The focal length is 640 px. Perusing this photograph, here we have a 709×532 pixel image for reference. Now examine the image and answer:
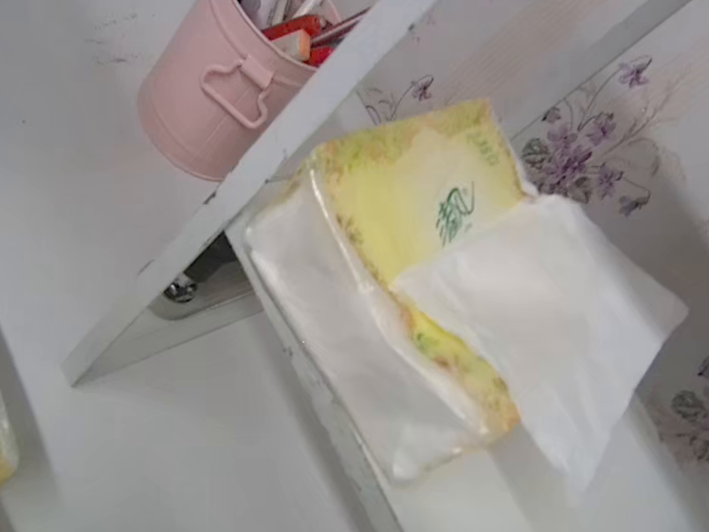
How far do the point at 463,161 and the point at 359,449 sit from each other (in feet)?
0.354

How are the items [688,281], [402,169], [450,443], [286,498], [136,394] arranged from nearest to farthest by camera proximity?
1. [450,443]
2. [402,169]
3. [136,394]
4. [286,498]
5. [688,281]

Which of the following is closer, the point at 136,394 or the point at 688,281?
the point at 136,394

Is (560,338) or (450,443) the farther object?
(560,338)

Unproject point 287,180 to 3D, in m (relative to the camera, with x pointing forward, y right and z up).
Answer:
(0.214, -0.024, 0.026)

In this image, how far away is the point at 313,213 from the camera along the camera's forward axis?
0.188m

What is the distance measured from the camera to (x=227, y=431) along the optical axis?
36.5 cm

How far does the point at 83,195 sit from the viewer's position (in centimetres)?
36.8

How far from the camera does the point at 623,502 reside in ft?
0.971

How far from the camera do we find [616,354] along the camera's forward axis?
0.756 ft

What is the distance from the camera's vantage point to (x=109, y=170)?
38.8 cm

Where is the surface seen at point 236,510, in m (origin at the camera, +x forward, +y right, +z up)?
(0.346, -0.067, -0.127)

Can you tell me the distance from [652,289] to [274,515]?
224mm

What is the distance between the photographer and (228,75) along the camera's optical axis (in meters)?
0.389

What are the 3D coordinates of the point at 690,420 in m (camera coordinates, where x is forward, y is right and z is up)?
(0.592, 0.285, -0.126)

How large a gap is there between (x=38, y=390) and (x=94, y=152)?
15.5 centimetres

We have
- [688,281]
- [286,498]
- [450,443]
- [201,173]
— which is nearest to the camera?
[450,443]

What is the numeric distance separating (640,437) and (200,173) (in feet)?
0.995

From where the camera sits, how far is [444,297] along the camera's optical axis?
0.680ft

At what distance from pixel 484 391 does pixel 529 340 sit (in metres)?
0.034

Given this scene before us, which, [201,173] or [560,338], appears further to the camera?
[201,173]

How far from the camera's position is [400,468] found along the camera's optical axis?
0.196m

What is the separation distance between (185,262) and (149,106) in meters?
0.233
